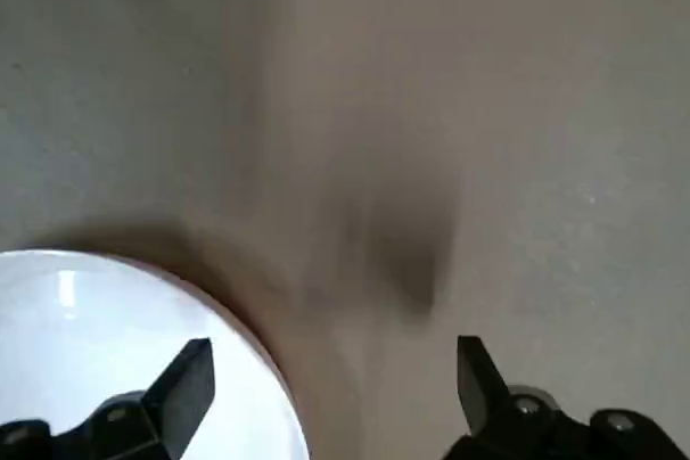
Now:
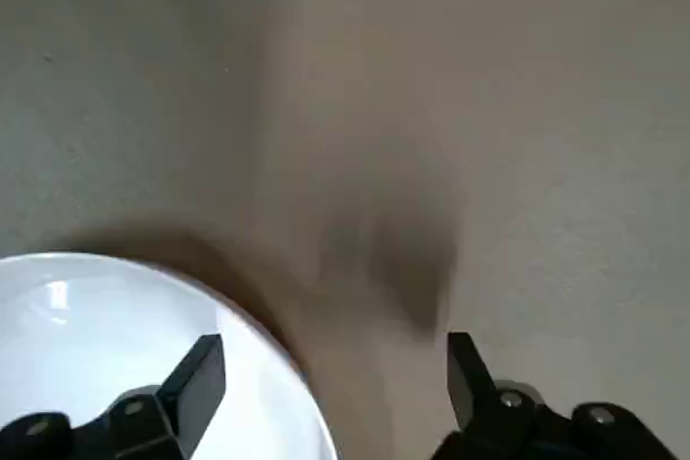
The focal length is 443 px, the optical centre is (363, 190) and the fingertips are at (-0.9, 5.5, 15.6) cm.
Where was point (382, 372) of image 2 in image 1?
[368, 367]
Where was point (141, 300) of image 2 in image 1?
[127, 296]
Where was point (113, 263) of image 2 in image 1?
[99, 261]
